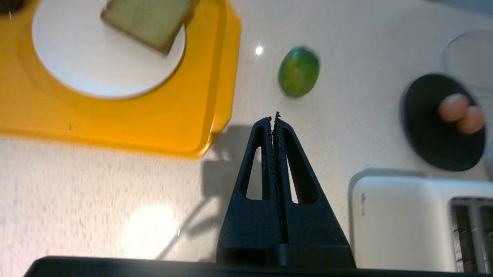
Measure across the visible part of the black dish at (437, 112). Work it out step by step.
Physical size ≈ 19.1 cm
Endpoints: (423, 75), (459, 171)
Size in pixels = √((459 − 423)² + (171 − 75)²) = 103 px
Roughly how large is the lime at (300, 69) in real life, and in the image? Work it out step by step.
Physical size ≈ 7.7 cm
Endpoints: (287, 95), (310, 50)
Size in pixels = √((310 − 287)² + (95 − 50)²) = 51 px
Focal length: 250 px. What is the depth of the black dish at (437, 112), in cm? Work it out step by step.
Depth = focal length × physical size ÷ size in pixels = 250 × 19.1 ÷ 103 = 46.4 cm
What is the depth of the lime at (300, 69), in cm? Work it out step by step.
Depth = focal length × physical size ÷ size in pixels = 250 × 7.7 ÷ 51 = 37.7 cm
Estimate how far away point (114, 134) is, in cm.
34.9
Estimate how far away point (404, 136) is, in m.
0.450
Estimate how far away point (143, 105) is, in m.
0.367
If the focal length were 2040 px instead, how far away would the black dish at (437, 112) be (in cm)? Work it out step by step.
Depth = focal length × physical size ÷ size in pixels = 2040 × 19.1 ÷ 103 = 378.3 cm
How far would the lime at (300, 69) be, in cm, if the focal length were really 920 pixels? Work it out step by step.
Depth = focal length × physical size ÷ size in pixels = 920 × 7.7 ÷ 51 = 138.9 cm
